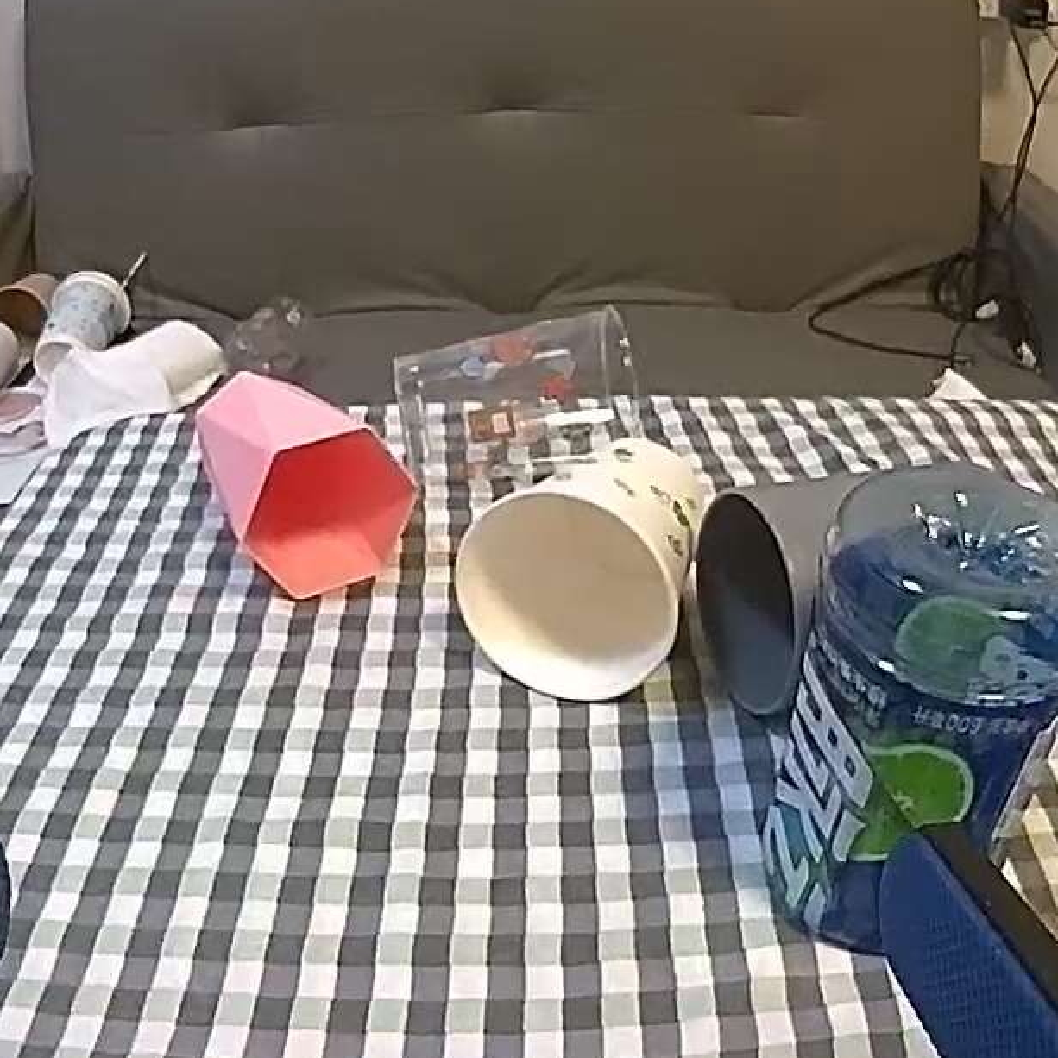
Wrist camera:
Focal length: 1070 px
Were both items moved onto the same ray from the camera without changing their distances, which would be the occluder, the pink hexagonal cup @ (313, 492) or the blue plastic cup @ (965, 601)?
the blue plastic cup

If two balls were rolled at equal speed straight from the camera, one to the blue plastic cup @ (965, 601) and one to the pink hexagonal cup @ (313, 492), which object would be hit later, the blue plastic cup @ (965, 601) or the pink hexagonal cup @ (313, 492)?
the pink hexagonal cup

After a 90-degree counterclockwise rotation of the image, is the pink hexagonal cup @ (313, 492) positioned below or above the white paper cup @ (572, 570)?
below

